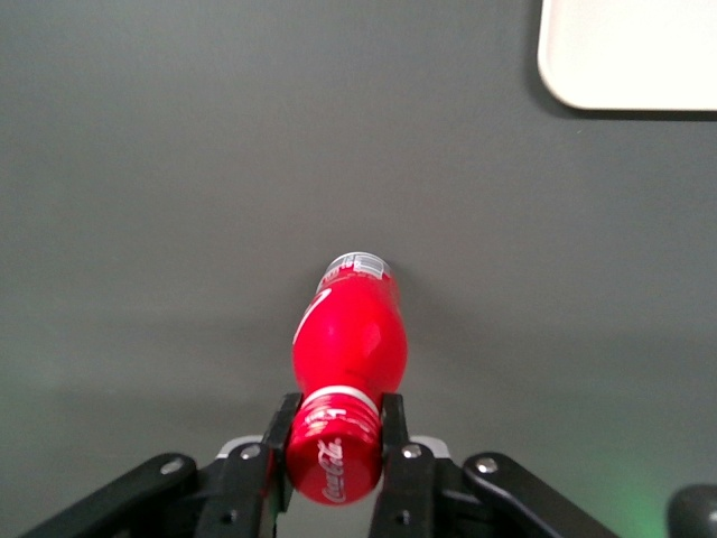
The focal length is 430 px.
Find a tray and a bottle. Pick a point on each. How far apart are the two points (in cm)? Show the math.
Tray: at (627, 50), depth ≈ 27.5 cm
Bottle: at (346, 336), depth ≈ 16.9 cm
Offset across the image ≈ 24.3 cm
Depth offset = 27.5 − 16.9 = 10.6 cm
Straight-line distance = √(offset across the image² + depth offset²) = √(24.3² + 10.6²) = 26.5 cm
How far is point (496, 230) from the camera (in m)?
0.306
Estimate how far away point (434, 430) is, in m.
0.345
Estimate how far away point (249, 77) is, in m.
0.291
